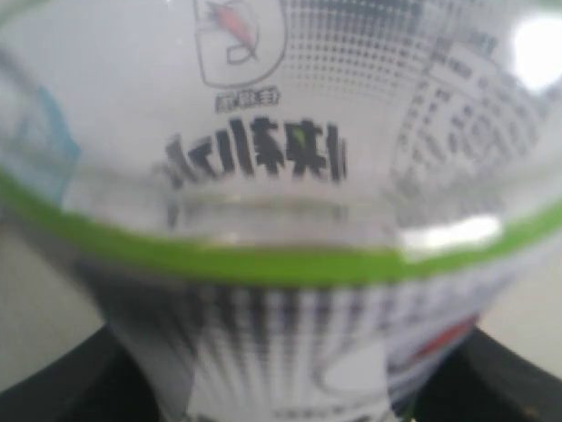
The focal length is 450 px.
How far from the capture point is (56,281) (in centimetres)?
18.0

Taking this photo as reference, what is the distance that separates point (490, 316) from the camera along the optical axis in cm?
21.7

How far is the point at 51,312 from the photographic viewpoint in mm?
172

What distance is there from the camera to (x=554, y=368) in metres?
0.21

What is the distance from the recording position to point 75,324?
17.2cm

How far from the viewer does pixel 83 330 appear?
171mm

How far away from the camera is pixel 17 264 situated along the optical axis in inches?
7.11

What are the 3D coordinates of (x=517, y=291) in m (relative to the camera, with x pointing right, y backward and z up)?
(0.119, -0.230, -0.041)

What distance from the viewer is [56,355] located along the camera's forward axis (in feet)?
0.54

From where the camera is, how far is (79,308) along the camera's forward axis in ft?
0.58
